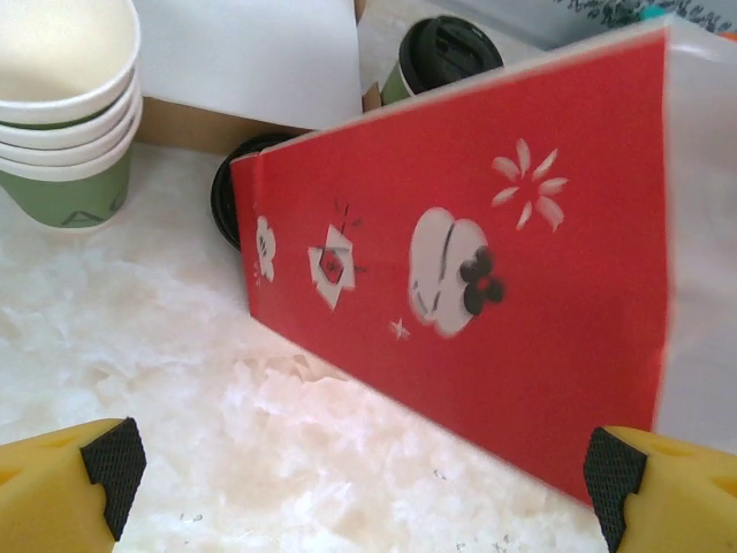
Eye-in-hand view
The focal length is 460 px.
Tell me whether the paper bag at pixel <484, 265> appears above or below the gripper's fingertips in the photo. Above.
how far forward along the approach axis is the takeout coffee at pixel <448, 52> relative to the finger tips 29.4 centimetres.
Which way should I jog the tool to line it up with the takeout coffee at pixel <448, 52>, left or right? Right.
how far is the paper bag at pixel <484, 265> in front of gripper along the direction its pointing 6.0 centimetres.
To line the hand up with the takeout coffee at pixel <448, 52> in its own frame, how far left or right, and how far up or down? Right 6.0 centimetres, up 7.7 centimetres.
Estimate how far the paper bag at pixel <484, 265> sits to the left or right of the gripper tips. Right 3.7 centimetres.
